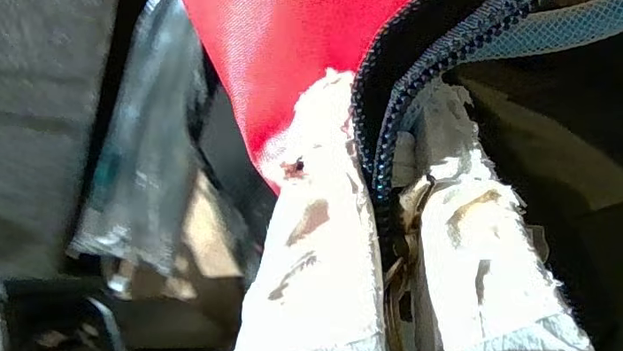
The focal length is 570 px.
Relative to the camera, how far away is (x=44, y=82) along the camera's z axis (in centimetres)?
71.1

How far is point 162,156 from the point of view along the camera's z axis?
74.2cm

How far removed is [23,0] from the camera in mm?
644

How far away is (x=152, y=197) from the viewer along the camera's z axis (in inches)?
29.53

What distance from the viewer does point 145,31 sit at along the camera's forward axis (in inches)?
28.29

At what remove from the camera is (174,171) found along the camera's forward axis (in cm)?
73.9

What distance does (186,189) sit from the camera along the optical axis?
746 mm

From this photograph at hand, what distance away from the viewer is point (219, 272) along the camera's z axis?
70.6 centimetres

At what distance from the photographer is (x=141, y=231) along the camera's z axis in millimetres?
751
